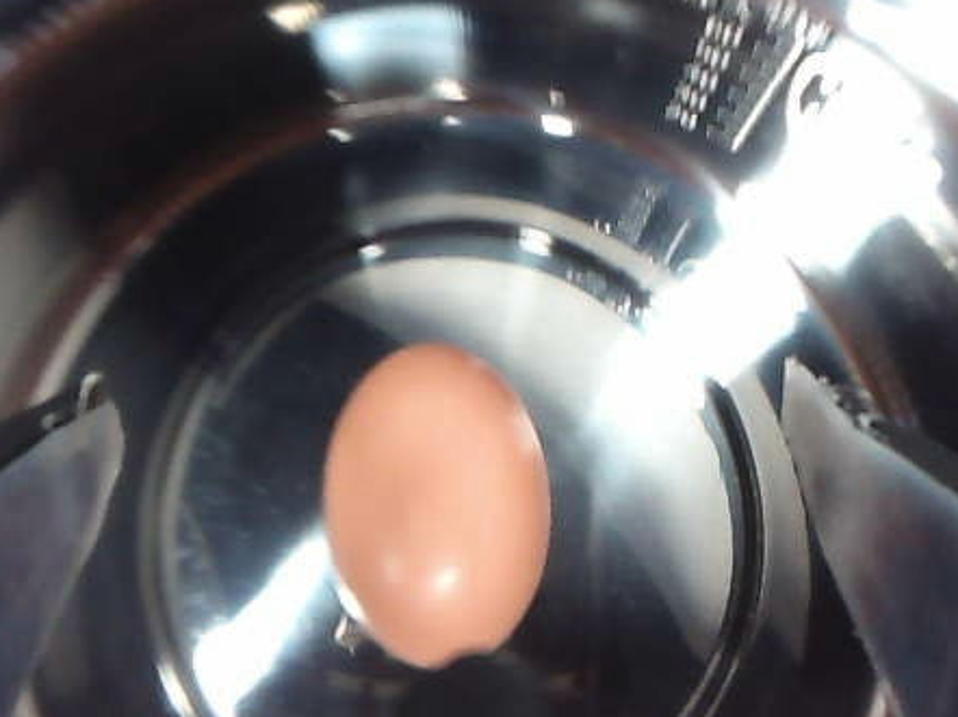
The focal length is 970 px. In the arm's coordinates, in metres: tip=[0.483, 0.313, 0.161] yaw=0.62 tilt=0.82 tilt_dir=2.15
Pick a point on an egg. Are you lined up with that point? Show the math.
Egg: pixel (438, 503)
Spot straight below the gripper: (446, 465)
Gap right in the image ≈ 0.000 m
Gap up in the image ≈ -0.006 m
Image right, in the arm's axes = (cos(yaw), sin(yaw)) = (cos(0.62), sin(0.62)) = (0.814, 0.581)
Image up, in the arm's axes = (-sin(yaw), cos(yaw)) = (-0.581, 0.814)
Move = gap right × image right + gap up × image up = 0.000 × (0.814, 0.581) + (-0.006) × (-0.581, 0.814) = (0.003, -0.005) m
New position = tip + move = (0.483, 0.313) + (0.003, -0.005) = (0.486, 0.308) m
Length of the move = √(0.003² + (-0.005)²) = 0.006 m
Lined up (within 0.02 m)? 0.006 < 0.02, so yes
